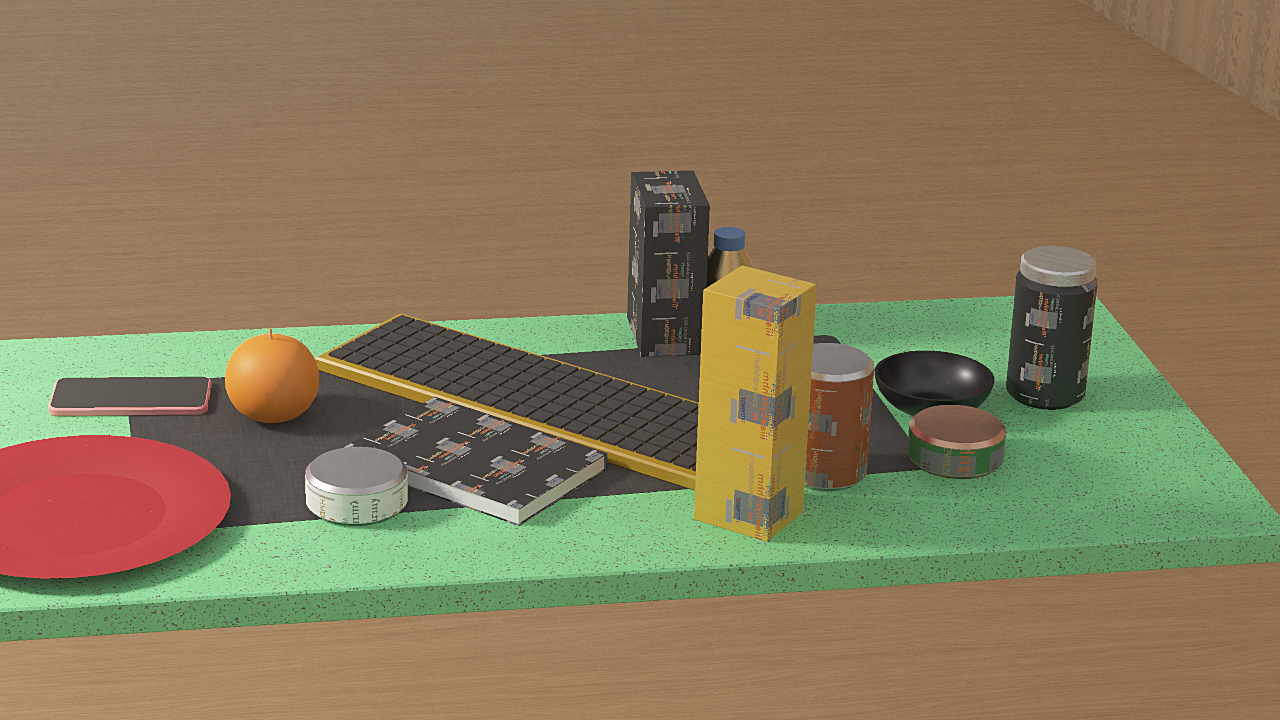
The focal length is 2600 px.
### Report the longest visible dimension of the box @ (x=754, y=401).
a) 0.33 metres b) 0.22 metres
b

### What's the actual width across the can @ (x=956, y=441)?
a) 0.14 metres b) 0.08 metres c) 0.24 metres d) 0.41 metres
b

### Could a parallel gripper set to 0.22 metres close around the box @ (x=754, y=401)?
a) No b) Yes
b

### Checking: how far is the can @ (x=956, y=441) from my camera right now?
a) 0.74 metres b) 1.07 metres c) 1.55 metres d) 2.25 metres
d

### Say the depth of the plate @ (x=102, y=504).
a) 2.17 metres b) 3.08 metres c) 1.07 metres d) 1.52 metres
a

